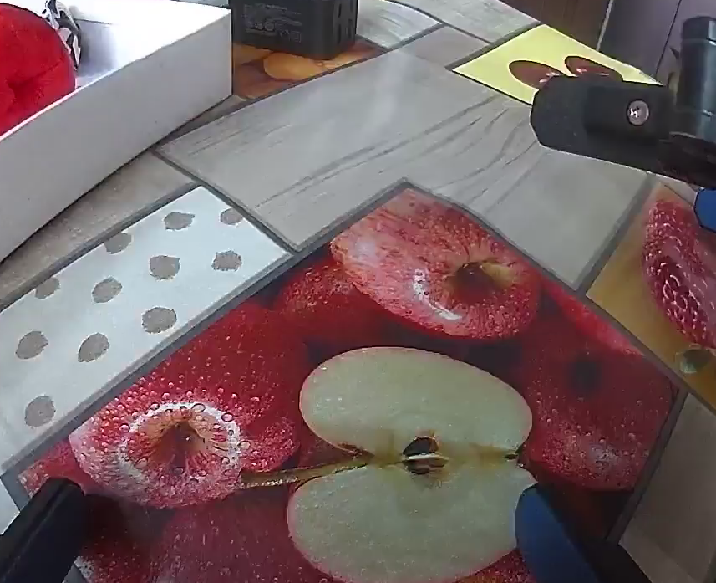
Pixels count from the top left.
### Range to pixel [393, 237] (cm)? Number only.
16.5

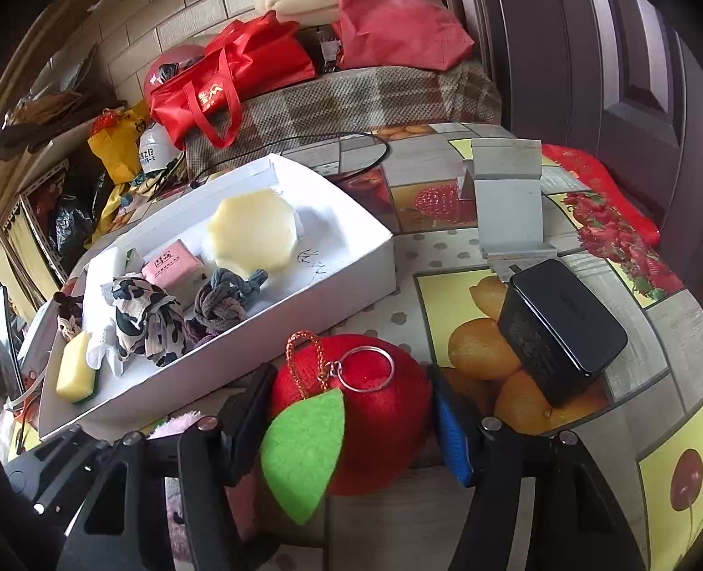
### Range to pixel [236, 68] (cm)? Number only.
40.9

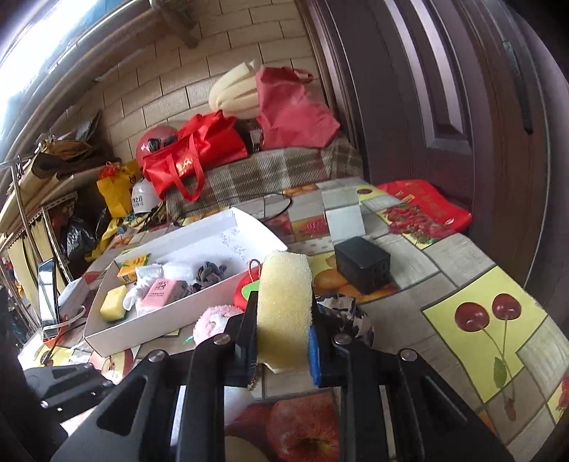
### Range to pixel [384, 67] (cm)? Number only.
53.4

